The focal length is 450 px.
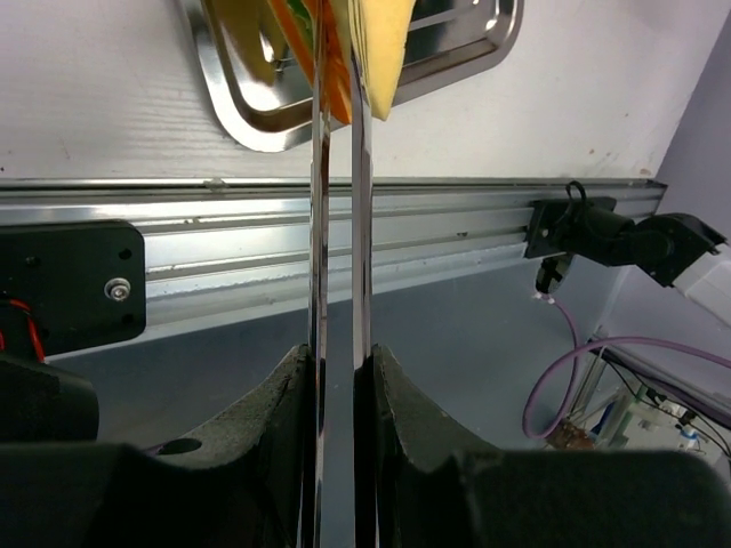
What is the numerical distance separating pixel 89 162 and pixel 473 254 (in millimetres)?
347

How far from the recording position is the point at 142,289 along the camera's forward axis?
0.839 feet

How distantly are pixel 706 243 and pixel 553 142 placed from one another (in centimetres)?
18.3

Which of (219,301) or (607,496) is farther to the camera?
(219,301)

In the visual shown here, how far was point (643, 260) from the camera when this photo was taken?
0.48 m

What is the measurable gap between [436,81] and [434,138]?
49 millimetres

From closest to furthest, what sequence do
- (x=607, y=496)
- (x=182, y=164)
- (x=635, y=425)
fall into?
(x=607, y=496) → (x=182, y=164) → (x=635, y=425)

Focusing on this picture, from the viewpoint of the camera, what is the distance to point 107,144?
0.22 m

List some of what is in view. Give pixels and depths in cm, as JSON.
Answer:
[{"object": "wedge", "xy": [386, 46], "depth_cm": 18.6}]

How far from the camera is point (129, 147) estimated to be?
22.3 cm

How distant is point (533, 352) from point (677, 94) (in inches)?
16.72

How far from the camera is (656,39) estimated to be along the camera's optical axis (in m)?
0.52

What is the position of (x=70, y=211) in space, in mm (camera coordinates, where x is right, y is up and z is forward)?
(-149, 33, 217)

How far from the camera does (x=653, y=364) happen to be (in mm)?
784

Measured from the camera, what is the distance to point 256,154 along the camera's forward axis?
267 millimetres

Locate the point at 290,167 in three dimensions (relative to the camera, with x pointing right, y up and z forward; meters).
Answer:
(-0.053, 0.071, 0.286)

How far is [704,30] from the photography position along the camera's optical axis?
0.59m

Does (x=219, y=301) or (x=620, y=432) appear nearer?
(x=219, y=301)
